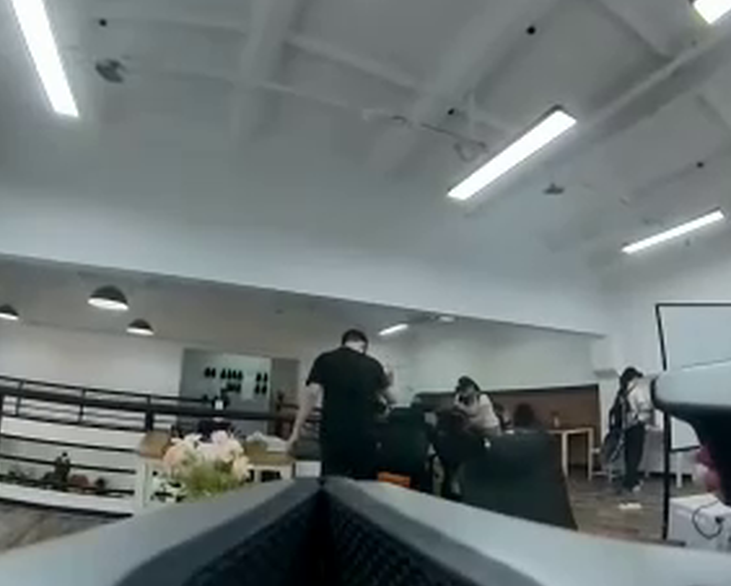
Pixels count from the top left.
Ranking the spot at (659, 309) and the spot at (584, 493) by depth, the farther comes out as the spot at (584, 493).
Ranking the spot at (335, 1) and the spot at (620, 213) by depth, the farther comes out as the spot at (620, 213).
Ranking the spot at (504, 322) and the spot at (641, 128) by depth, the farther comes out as the spot at (504, 322).
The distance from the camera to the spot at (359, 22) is 2.6 m.
